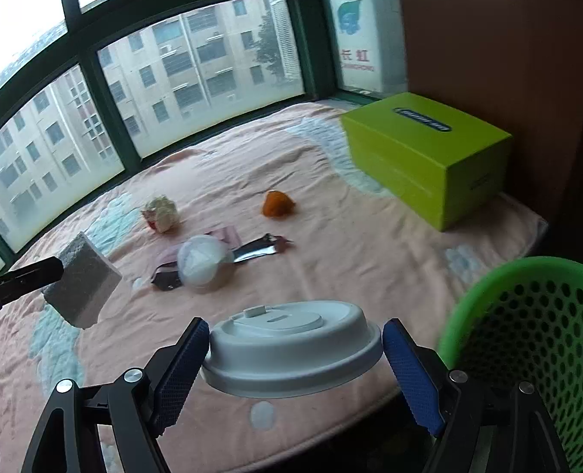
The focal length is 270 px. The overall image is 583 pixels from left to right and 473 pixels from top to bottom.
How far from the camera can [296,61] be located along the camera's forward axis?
72.2 cm

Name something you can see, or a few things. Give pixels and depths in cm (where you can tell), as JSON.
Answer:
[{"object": "foil wrapper", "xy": [260, 248], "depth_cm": 30.9}, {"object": "clear dome lid", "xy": [204, 261]}, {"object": "white cup lid", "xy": [289, 352], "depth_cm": 9.6}, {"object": "green mesh basket", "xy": [552, 360]}]

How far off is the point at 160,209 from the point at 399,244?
0.330m

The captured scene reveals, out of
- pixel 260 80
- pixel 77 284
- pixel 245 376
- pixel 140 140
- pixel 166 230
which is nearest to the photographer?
pixel 245 376

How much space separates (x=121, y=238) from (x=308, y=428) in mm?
441

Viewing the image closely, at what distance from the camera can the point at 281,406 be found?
176 millimetres

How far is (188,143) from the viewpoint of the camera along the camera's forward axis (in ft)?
2.280

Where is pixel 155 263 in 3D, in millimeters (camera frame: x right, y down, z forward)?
(-194, 36, 340)

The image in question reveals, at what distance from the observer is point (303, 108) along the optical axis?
2.299ft

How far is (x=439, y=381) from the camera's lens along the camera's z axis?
0.065 m

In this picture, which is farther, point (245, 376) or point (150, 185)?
point (150, 185)

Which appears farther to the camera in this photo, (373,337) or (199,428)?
(199,428)

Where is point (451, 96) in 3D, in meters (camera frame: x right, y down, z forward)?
(0.237, -0.214, 0.302)

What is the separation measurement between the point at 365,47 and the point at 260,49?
373 millimetres

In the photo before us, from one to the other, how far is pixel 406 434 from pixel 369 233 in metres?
0.291

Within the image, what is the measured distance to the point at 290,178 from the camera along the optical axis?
1.383 ft

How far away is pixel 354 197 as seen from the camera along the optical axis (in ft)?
1.139

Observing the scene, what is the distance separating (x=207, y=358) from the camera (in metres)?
0.107
